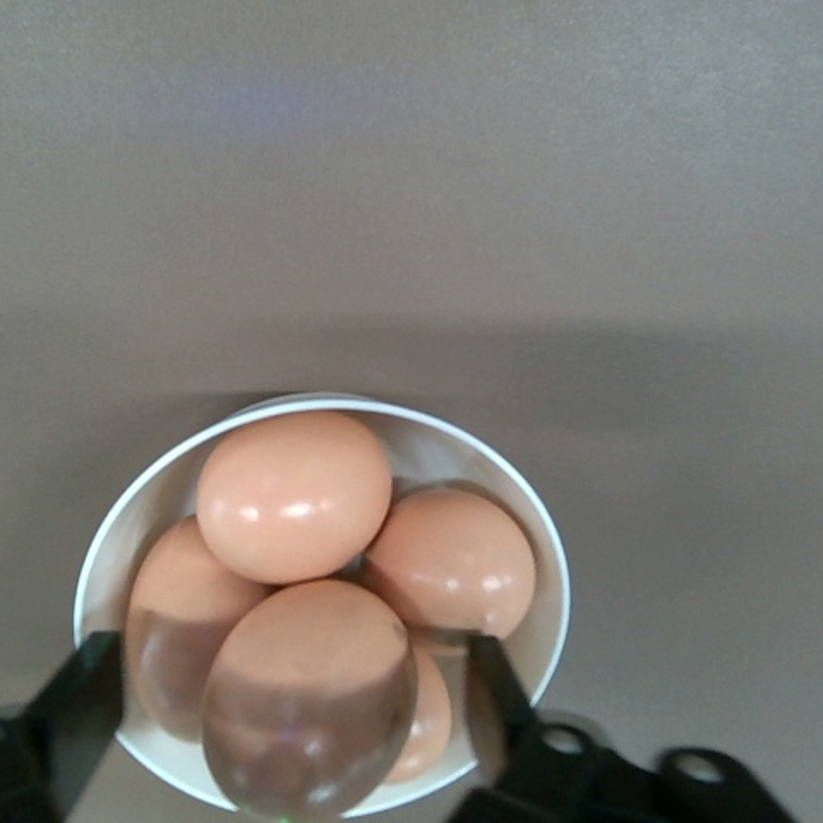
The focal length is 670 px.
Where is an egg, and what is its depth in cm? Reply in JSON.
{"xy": [295, 487], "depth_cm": 14.5}
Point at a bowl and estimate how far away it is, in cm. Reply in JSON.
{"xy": [432, 453], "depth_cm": 16.8}
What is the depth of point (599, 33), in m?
0.162
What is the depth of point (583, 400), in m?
0.193
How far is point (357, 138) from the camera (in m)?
0.165
